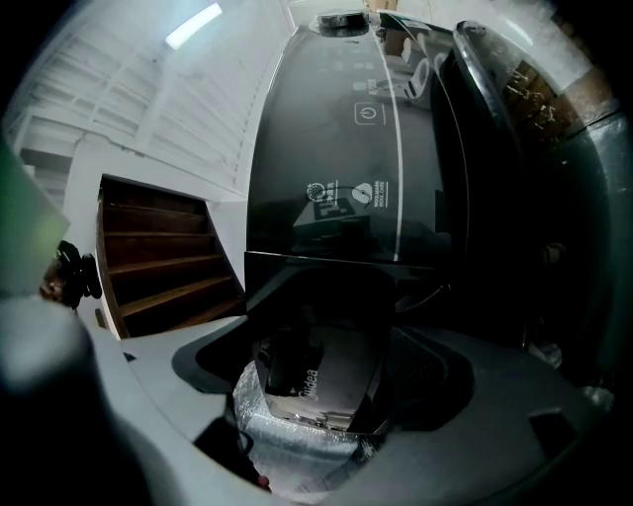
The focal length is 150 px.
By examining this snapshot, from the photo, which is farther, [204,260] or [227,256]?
[227,256]

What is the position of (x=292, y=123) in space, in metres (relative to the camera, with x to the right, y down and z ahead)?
(-0.016, -0.078, 0.076)

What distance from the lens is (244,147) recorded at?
2.196 m

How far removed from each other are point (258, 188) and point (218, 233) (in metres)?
1.948

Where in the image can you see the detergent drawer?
(322, 372)

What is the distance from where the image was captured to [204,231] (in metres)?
1.566

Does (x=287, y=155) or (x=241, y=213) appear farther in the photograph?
(x=241, y=213)

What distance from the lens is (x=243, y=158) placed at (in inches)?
87.00

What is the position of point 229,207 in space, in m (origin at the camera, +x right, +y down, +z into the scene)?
(-1.079, -0.524, 1.648)

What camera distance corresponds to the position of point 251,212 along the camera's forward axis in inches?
3.35

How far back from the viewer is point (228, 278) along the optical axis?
1499 mm

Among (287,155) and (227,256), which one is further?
(227,256)

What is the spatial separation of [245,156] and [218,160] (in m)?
0.569

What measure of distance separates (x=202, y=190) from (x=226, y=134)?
1157 millimetres

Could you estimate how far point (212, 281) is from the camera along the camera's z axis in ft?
4.280

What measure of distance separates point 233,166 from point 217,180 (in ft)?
2.263

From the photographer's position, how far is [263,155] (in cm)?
8.1

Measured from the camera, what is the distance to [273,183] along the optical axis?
8.1 centimetres
